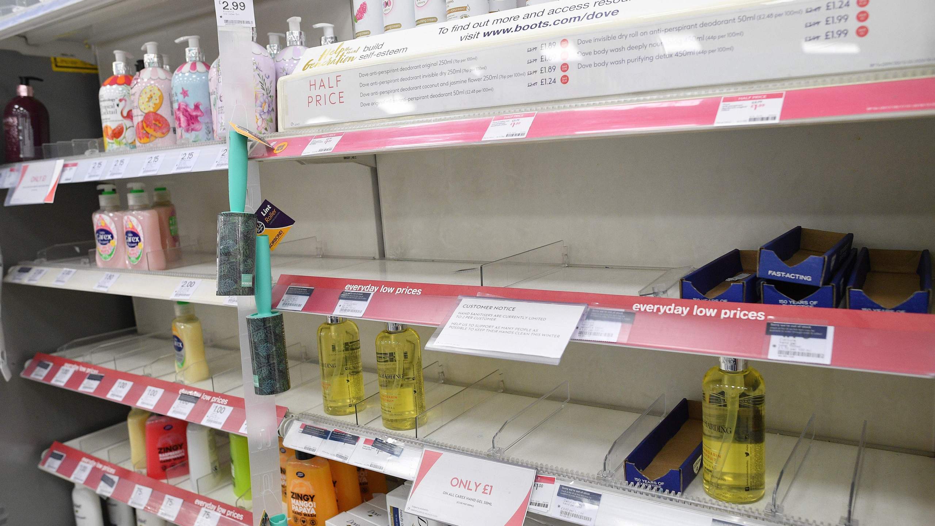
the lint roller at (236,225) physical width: 53 mm
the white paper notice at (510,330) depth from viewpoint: 1044 mm
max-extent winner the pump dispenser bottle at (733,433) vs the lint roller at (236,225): The lint roller
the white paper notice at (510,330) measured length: 188 mm
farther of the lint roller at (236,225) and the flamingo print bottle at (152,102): The flamingo print bottle
